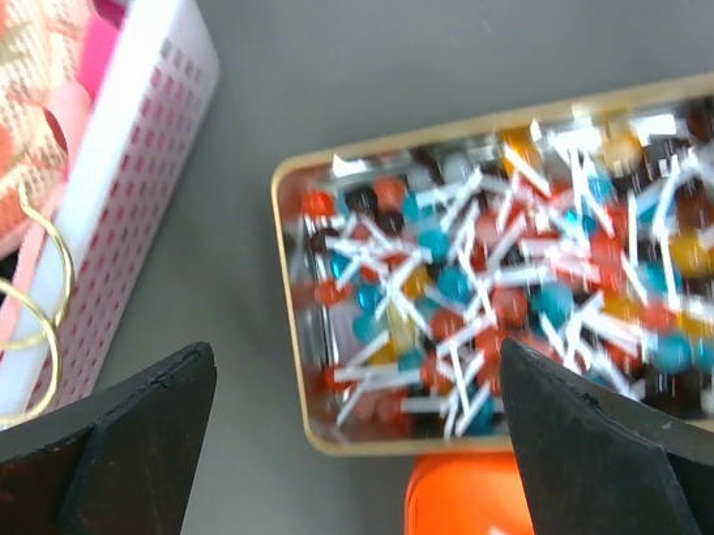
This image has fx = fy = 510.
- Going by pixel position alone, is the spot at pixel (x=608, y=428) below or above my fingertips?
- In the shot, the spot at pixel (x=608, y=428) is below the fingertips.
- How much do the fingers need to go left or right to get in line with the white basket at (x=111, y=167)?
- Best guess: 74 millimetres to the left.
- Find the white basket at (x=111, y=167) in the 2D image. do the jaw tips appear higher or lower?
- In the 2D image, the jaw tips appear lower than the white basket at (x=111, y=167).
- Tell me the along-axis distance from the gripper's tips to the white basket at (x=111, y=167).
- 45 millimetres forward.
